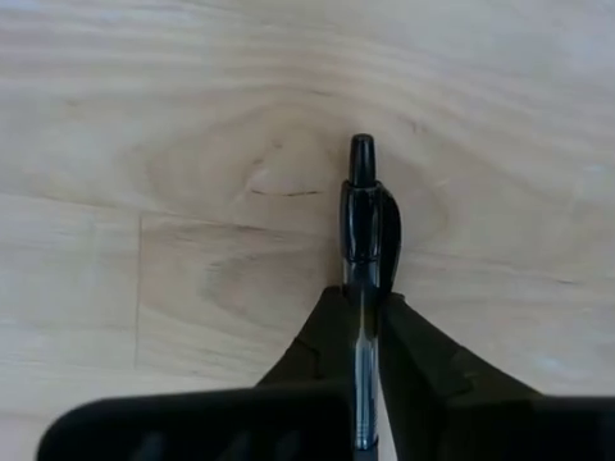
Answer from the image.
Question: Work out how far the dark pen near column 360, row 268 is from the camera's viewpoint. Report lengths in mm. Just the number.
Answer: 96

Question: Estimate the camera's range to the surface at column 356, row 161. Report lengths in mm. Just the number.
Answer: 90

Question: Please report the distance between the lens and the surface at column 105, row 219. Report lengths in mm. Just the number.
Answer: 96

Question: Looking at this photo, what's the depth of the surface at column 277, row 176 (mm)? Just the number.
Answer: 94

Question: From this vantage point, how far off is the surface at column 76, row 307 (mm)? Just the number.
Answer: 104

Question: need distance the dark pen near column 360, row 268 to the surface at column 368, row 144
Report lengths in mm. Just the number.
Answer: 28

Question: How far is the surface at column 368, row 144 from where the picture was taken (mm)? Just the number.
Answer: 89

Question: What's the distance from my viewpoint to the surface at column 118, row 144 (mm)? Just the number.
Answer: 90

